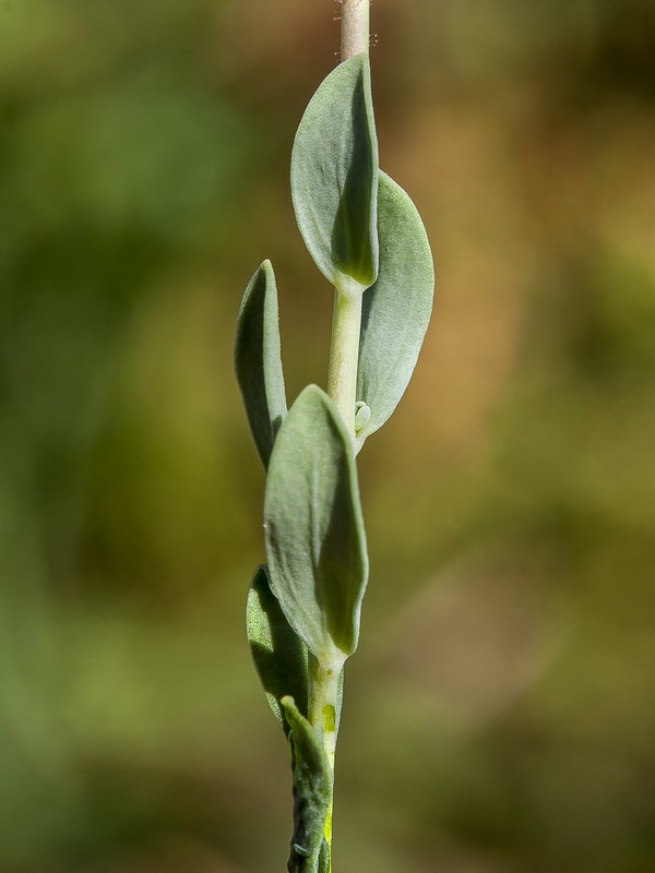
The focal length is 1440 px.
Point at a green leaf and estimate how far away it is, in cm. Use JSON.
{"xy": [317, 529], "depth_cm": 10.3}
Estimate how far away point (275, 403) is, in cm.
11.1
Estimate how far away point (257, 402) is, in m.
0.111
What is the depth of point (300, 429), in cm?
10.0
